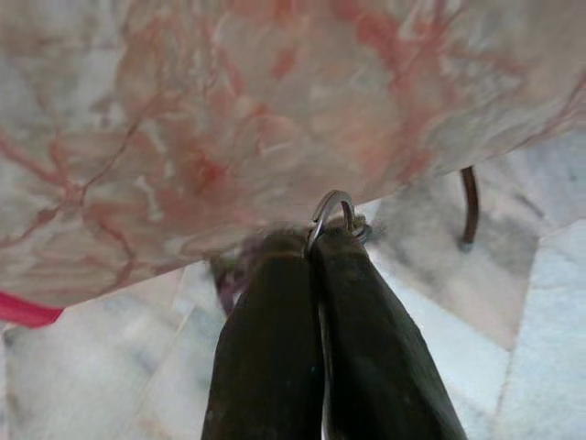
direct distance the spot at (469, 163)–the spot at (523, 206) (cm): 34.7
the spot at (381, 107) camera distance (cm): 35.3
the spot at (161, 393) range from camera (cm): 66.7
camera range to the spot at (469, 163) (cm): 51.9
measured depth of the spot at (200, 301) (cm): 73.1
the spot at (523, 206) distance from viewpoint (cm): 76.9
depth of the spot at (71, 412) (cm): 66.7
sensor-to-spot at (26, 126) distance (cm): 24.8
